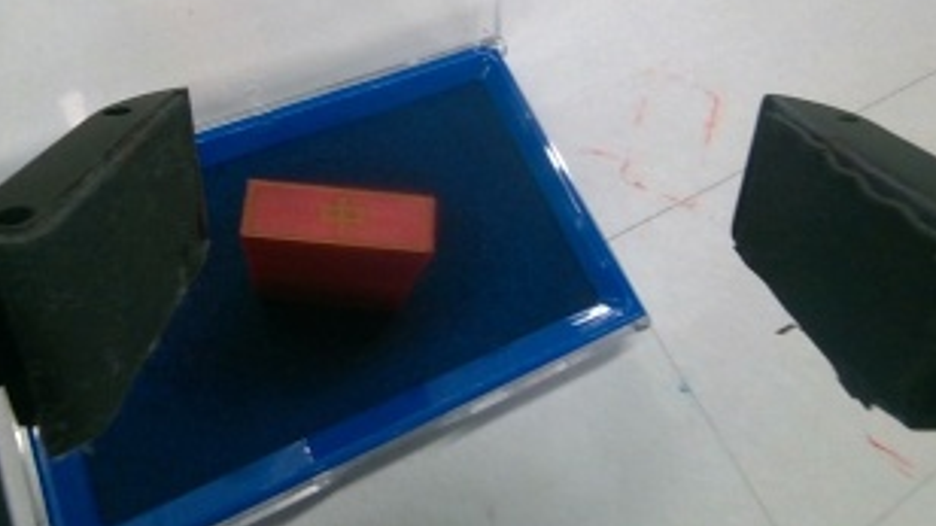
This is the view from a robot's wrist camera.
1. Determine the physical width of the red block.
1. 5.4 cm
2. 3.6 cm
2. 3.6 cm
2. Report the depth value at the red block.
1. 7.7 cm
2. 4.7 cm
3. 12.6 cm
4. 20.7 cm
3. 12.6 cm
